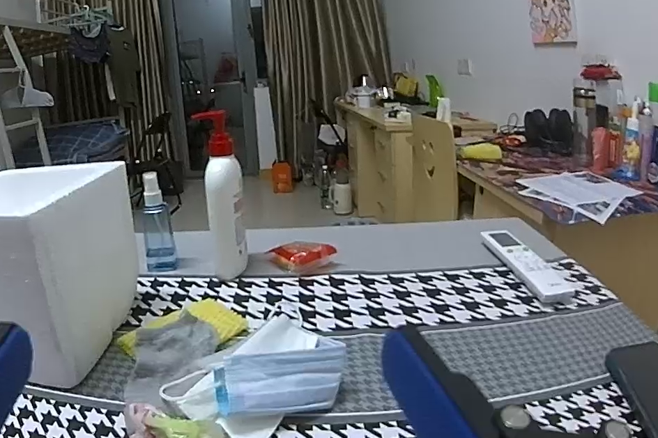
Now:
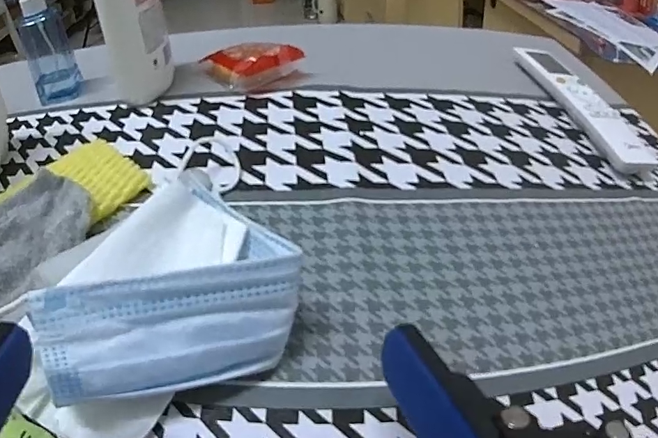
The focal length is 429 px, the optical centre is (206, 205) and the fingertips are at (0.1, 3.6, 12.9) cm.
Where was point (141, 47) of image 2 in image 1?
[234, 241]
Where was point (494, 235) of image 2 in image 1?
[450, 346]
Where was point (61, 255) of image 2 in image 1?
[207, 357]
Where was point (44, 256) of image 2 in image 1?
[194, 358]
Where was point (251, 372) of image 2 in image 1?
[321, 407]
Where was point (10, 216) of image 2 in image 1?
[170, 334]
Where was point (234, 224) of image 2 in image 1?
[310, 337]
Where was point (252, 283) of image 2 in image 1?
[325, 358]
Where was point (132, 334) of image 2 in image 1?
[269, 380]
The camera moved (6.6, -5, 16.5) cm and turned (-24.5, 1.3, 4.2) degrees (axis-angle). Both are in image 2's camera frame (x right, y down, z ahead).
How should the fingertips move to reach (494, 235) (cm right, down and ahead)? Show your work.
In image 1: (450, 346)
Lens distortion: too large to triangulate
Depth by eye ~ 18.4 cm
Right of the camera ~ 14.8 cm
Down from the camera ~ 1.5 cm
From the fingertips = (right, down, depth) - fingertips = (14.8, 1.5, 18.4) - (0.1, 3.6, 12.9) = (14.7, -2.1, 5.5) cm
Between the fingers? no
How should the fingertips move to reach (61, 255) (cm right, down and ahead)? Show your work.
In image 1: (207, 357)
Lens distortion: small
With the camera's turn undone = (207, 357) rotated by (24.5, -1.3, -4.2) degrees = (201, 168)
Parallax in x = 201 - 61 = 140 px
Pixels from centre = 201 - 206 = -5 px
Depth = (focal length * move right - pixels from centre * move ahead) / parallax = (429 * 6.6 - (-5) * 16.5) / 140 = (2831.4 - (-82.5)) / 140 = 2913.9 / 140 = 20.8 cm
Right of the camera ~ -7.3 cm
Down from the camera ~ 2.6 cm
From the fingertips = (right, down, depth) - fingertips = (-7.3, 2.6, 20.8) - (0.1, 3.6, 12.9) = (-7.4, -1.0, 7.9) cm
Between the fingers? no
